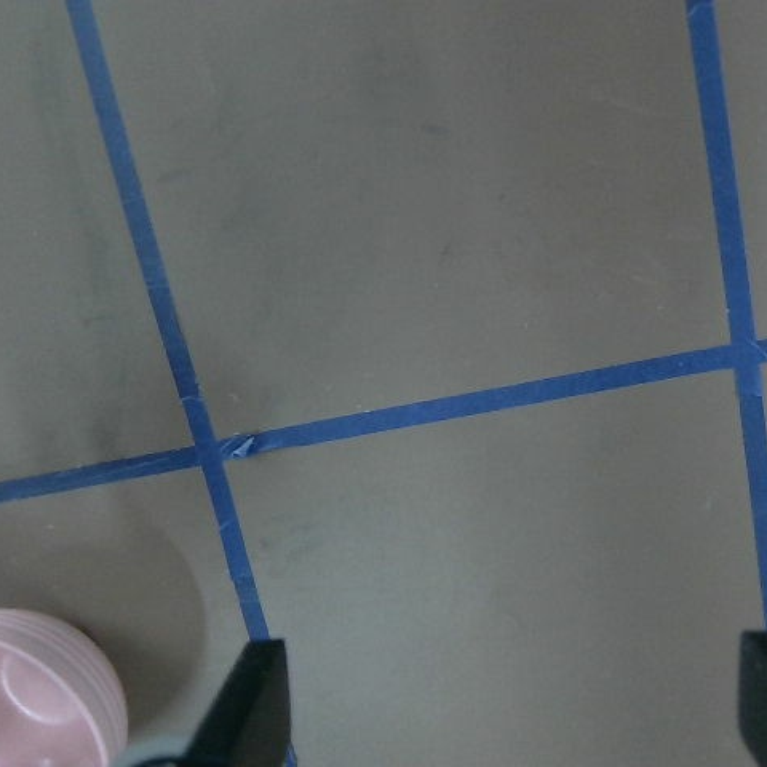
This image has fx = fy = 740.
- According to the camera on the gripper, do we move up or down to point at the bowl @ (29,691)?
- Down.
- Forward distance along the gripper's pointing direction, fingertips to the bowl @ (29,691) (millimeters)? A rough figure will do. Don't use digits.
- One hundred ninety-four millimetres.
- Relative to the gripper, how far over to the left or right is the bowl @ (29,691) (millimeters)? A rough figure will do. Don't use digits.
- Left by two hundred twenty-five millimetres.
